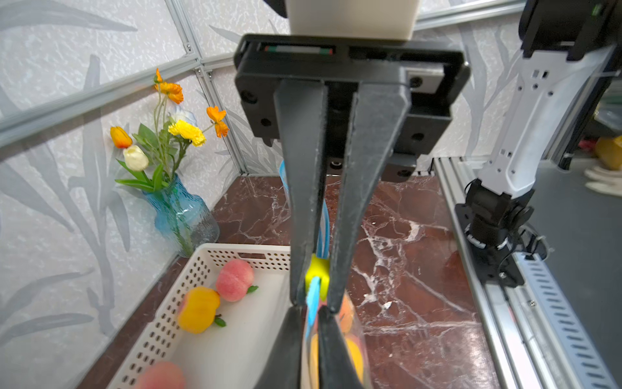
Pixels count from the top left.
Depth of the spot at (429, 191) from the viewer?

24.3 in

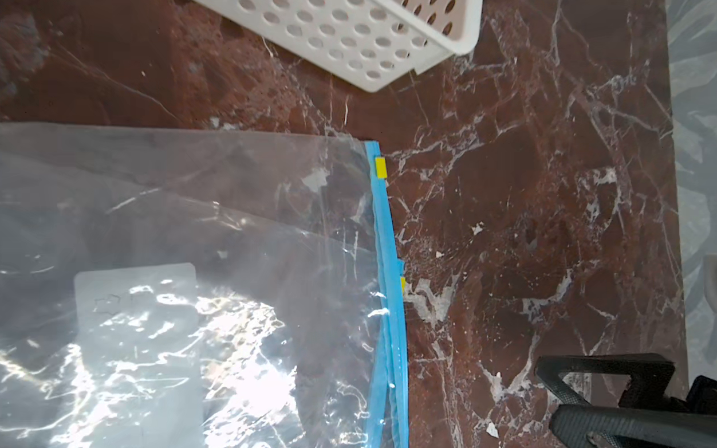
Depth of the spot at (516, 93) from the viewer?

15.4 in

